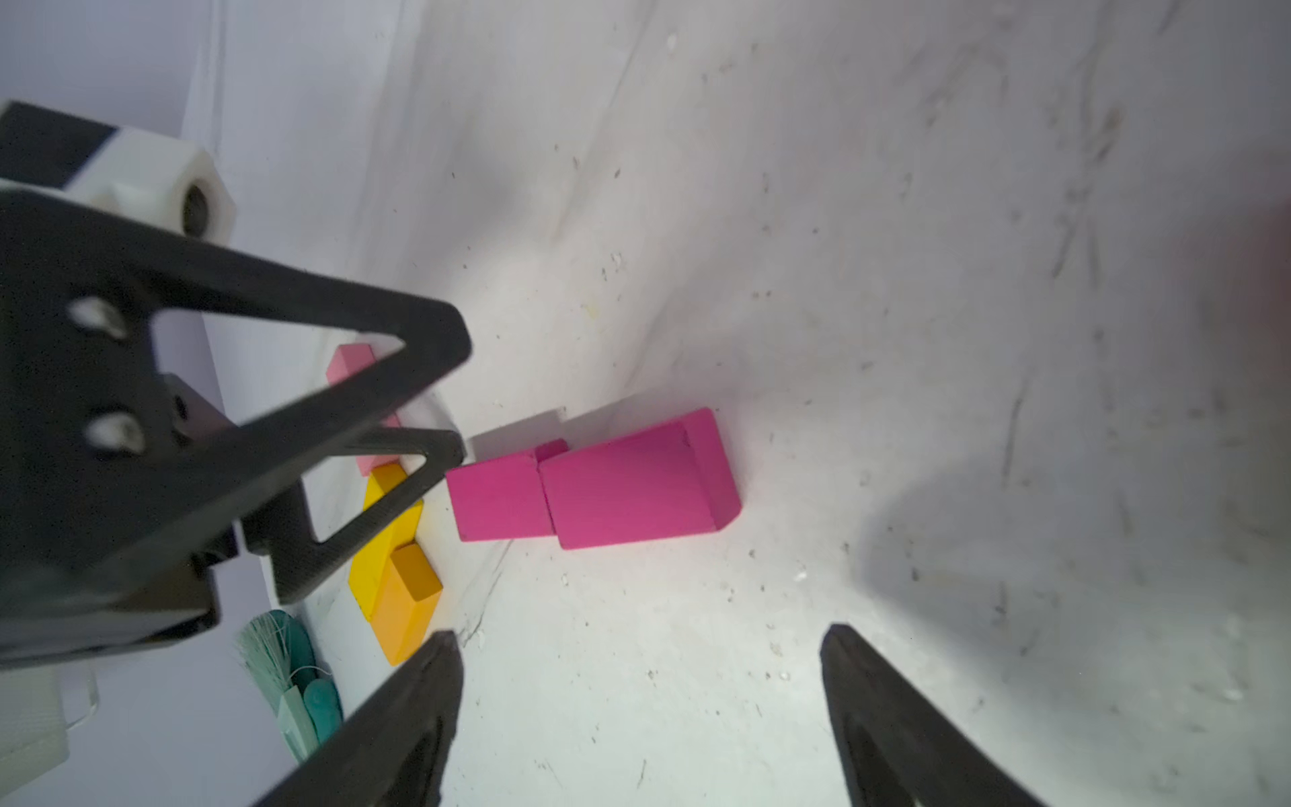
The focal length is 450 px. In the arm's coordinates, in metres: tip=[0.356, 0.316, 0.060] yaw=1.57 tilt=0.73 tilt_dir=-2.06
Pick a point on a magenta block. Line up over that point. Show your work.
Magenta block: at (647, 485)
Going straight down, the gripper lands at: (735, 568)
Error right in the image ≈ -0.019 m
Error up in the image ≈ 0.022 m
Image right, in the arm's axes = (cos(yaw), sin(yaw)) = (cos(1.57), sin(1.57)) = (0.001, 1.000)
Image up, in the arm's axes = (-sin(yaw), cos(yaw)) = (-1.000, 0.001)
Move = error right · image right + error up · image up = -0.019 · (0.001, 1.000) + 0.022 · (-1.000, 0.001) = (-0.022, -0.019) m
Target = tip + move = (0.356, 0.316) + (-0.022, -0.019) = (0.334, 0.297) m
Distance to move = √((-0.022)² + (-0.019)²) = 0.029 m
Lined up already (within 0.02 m)? 0.029 ≥ 0.02, so no
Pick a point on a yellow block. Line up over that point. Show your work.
Yellow block: at (410, 592)
Going straight down, the gripper lands at: (735, 568)
Error right in the image ≈ -0.167 m
Error up in the image ≈ -0.062 m
Image right, in the arm's axes = (cos(yaw), sin(yaw)) = (cos(1.57), sin(1.57)) = (0.001, 1.000)
Image up, in the arm's axes = (-sin(yaw), cos(yaw)) = (-1.000, 0.001)
Move = error right · image right + error up · image up = -0.167 · (0.001, 1.000) + (-0.062) · (-1.000, 0.001) = (0.062, -0.167) m
Target = tip + move = (0.356, 0.316) + (0.062, -0.167) = (0.418, 0.149) m
Distance to move = √(0.062² + (-0.167)²) = 0.178 m
Lined up already (within 0.02 m)? 0.178 ≥ 0.02, so no
